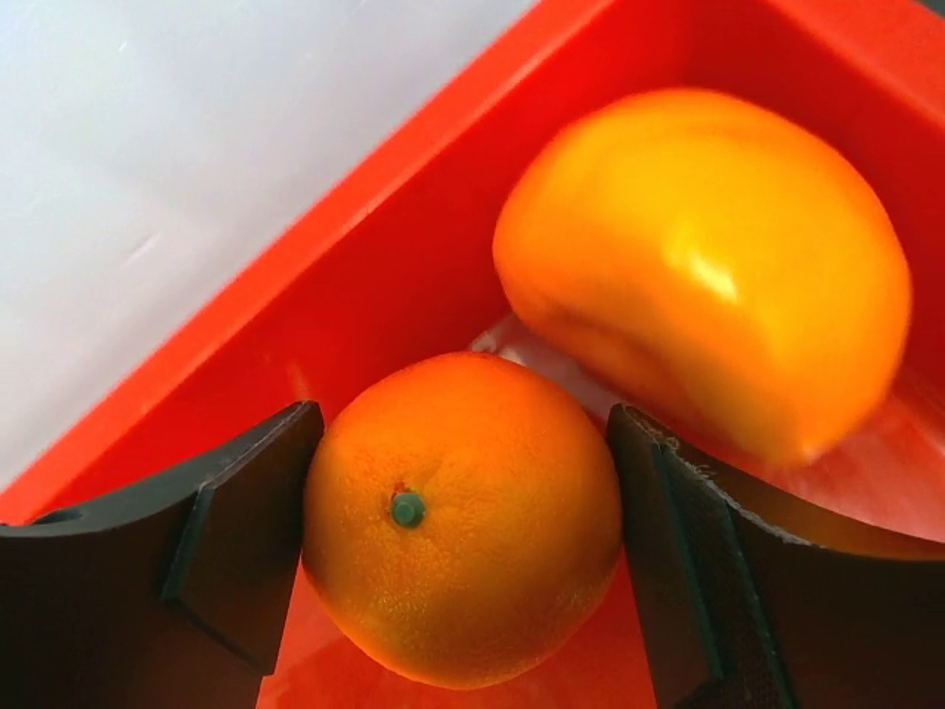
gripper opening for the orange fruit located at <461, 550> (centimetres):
6.2
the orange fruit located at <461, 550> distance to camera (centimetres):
9.7
